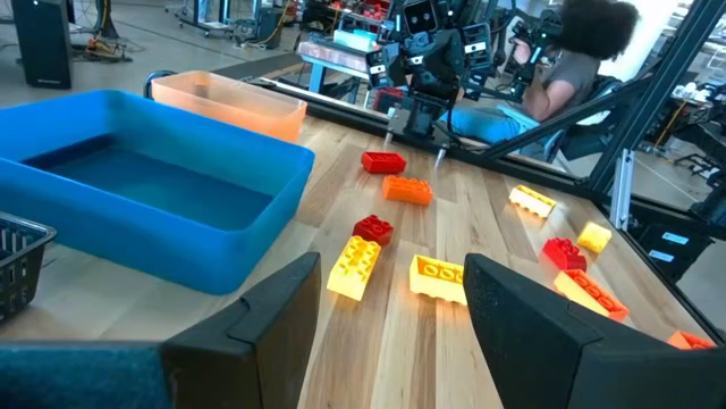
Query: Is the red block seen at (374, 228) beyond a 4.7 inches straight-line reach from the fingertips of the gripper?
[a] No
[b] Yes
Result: b
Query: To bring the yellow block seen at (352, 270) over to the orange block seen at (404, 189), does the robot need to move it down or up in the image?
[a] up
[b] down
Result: a
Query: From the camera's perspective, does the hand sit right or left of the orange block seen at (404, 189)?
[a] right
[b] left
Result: b
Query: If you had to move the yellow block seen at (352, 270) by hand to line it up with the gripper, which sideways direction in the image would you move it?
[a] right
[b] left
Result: a
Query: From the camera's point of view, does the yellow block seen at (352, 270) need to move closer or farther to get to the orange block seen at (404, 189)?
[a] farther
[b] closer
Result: a
